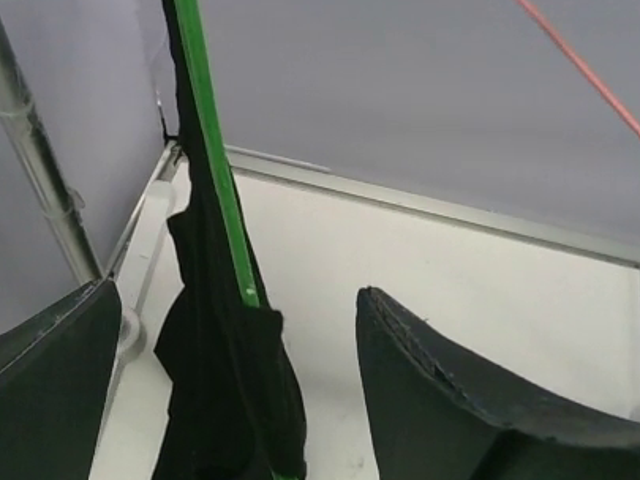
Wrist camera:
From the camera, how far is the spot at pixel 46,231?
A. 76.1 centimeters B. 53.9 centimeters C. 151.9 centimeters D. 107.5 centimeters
B
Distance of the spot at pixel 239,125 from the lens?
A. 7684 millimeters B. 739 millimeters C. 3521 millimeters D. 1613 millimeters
B
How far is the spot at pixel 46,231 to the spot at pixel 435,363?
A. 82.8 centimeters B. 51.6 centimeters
B
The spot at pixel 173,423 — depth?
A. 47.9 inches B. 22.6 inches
B
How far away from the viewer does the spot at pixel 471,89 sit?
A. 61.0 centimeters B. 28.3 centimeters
A
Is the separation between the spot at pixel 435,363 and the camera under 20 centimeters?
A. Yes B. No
A
